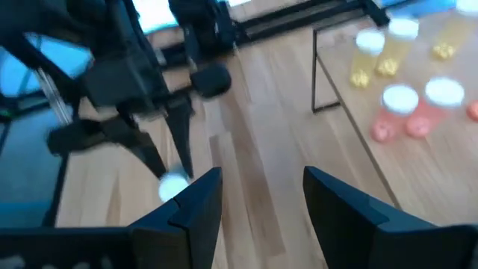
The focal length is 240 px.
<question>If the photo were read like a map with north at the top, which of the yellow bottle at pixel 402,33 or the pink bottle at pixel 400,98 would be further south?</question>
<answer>The pink bottle.</answer>
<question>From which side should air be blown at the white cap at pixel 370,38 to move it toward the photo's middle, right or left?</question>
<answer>Right.</answer>
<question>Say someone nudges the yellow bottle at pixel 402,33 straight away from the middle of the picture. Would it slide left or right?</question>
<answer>Right.</answer>
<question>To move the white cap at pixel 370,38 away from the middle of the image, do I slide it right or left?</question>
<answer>Right.</answer>
